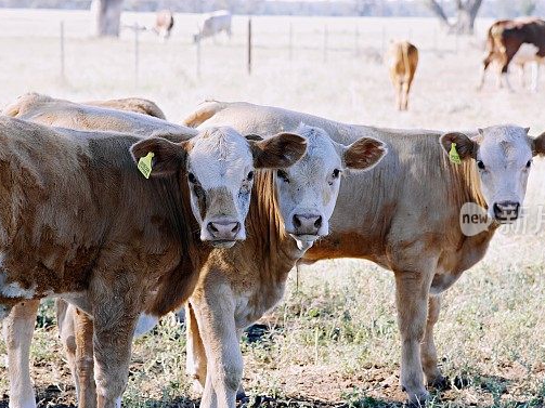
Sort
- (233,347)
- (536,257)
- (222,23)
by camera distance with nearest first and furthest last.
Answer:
(233,347) → (536,257) → (222,23)

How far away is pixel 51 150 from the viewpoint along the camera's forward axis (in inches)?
194

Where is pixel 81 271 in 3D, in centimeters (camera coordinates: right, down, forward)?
(-97, 34, 499)

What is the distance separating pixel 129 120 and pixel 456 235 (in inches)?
95.8

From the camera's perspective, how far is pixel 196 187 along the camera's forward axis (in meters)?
5.09

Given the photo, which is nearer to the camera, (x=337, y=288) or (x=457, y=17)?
(x=337, y=288)

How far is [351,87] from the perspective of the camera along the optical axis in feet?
78.8

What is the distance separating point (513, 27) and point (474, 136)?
22.5 metres

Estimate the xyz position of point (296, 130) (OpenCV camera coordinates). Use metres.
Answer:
(0.14, -0.44, 5.90)

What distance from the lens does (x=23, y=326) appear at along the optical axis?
5945 millimetres

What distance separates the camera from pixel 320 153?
568 centimetres

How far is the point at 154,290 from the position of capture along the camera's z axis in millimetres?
5244

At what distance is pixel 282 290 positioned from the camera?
19.2ft

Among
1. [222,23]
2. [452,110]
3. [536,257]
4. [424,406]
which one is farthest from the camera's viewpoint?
[222,23]

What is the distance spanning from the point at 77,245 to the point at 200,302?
36.9 inches

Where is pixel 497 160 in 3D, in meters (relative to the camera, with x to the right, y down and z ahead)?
(1.53, -0.29, 6.72)

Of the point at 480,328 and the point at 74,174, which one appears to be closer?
the point at 74,174

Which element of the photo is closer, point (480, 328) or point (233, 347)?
point (233, 347)

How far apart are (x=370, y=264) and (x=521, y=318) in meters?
2.00

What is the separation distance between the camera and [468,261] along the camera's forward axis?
279 inches

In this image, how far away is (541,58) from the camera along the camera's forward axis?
92.5 feet

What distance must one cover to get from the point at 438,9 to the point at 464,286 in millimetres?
55723

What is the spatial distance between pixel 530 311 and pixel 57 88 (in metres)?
18.2
